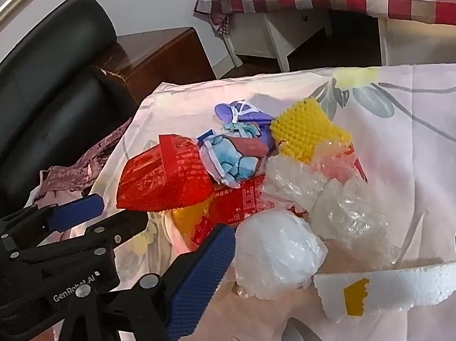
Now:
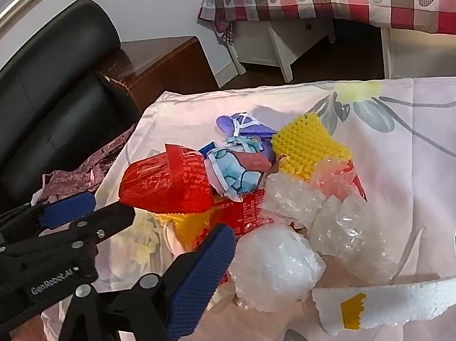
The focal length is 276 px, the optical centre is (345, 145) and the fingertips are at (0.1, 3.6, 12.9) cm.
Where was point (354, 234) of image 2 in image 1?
[357, 217]
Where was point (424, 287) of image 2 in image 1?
[428, 271]
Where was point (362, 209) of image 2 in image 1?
[363, 191]
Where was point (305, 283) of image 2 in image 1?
[307, 269]
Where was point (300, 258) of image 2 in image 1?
[301, 243]
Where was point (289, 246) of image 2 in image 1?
[290, 230]
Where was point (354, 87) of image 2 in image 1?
[353, 73]
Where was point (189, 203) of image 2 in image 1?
[187, 195]
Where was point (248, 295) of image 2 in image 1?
[248, 282]
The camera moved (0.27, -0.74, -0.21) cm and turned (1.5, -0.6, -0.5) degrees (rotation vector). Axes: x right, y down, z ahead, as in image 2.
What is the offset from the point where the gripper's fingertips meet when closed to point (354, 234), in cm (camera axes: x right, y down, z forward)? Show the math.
Same point in image 1: (357, 217)
Lens distortion: too large to triangulate
Depth ≈ 16.5 cm
Right of the camera ≈ 0.6 cm
Down from the camera ≈ 5.6 cm
Offset = (right, down, depth) - fingertips = (0.6, 5.6, 16.5) - (0.1, 3.6, 12.9) = (0.5, 2.0, 3.6) cm
Between the fingers? no
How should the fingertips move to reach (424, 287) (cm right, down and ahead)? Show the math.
Same point in image 1: (428, 271)
Lens distortion: too large to triangulate
Depth ≈ 15.1 cm
Right of the camera ≈ 5.0 cm
Down from the camera ≈ 8.9 cm
Offset = (right, down, depth) - fingertips = (5.0, 8.9, 15.1) - (0.1, 3.6, 12.9) = (4.9, 5.3, 2.2) cm
Between the fingers? no
